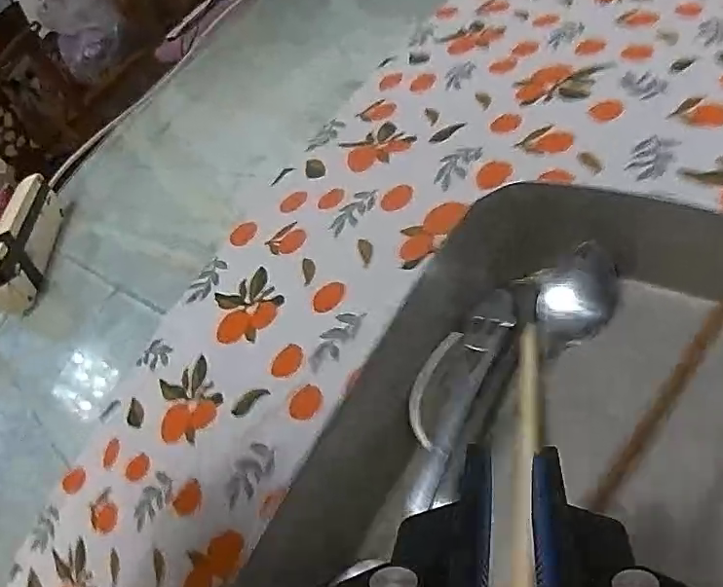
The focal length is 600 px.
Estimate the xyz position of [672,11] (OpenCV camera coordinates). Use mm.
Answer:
(213, -211, 358)

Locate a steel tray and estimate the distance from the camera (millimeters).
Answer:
(706,233), 185 millimeters

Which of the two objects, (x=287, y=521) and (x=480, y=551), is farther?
(x=287, y=521)

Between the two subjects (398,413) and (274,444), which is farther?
(274,444)

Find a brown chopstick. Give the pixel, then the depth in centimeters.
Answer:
[663,403], 19.9 centimeters

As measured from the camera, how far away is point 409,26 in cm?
52.7

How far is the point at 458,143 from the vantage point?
36.4 centimetres

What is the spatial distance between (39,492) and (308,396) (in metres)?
0.253

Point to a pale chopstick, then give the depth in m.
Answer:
(528,384), 0.225 m

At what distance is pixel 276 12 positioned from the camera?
78.9 centimetres

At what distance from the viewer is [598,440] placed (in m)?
0.204

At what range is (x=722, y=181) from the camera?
24.8 cm

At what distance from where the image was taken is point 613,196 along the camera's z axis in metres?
0.207

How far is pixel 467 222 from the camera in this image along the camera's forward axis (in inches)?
9.28

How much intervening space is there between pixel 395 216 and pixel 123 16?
173.3 cm

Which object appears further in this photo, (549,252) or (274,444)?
(274,444)

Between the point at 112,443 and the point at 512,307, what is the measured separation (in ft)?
0.887

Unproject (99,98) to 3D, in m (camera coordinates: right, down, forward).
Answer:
(-0.821, -0.578, 1.640)

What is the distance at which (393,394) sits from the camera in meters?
0.227

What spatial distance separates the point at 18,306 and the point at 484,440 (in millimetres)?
559
